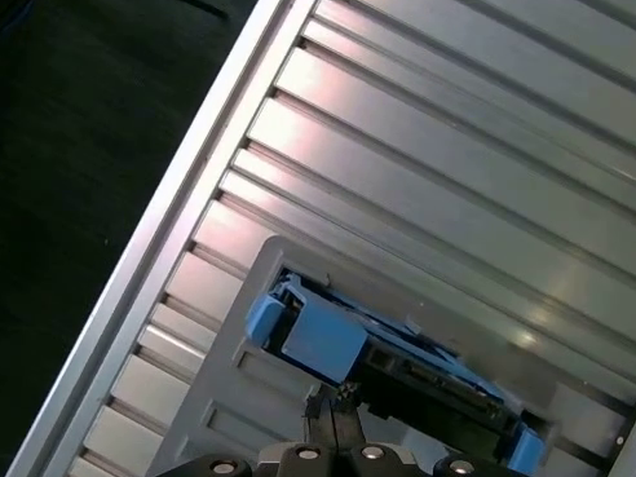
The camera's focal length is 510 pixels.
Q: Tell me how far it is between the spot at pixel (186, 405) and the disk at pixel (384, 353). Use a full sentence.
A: The 3D distance between the spot at pixel (186, 405) and the disk at pixel (384, 353) comes to 194 mm.
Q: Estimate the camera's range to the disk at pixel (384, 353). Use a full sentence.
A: From the viewpoint of this photo, the disk at pixel (384, 353) is 196 mm away.
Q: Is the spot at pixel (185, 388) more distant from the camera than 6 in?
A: yes
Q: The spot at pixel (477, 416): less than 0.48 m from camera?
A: yes
